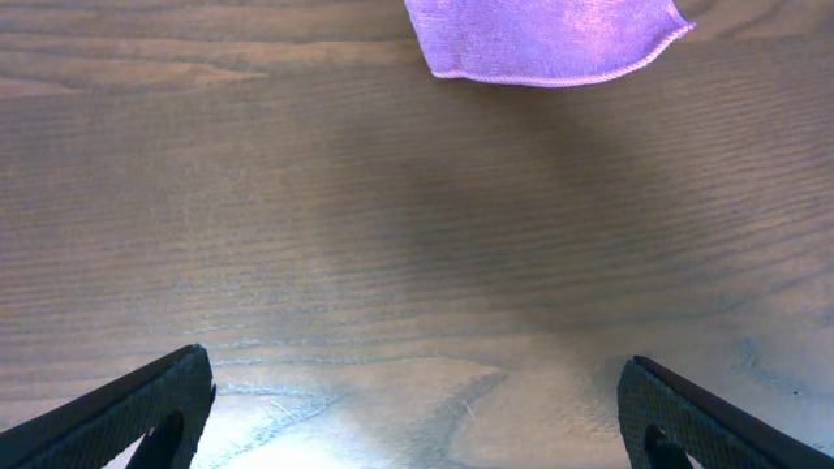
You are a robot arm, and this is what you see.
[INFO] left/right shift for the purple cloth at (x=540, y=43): right by 3 in
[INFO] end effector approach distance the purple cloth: 7 in
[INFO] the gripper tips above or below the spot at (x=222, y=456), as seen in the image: above
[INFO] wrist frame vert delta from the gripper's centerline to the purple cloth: up by 3 in
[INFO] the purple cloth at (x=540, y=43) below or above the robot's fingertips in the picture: above
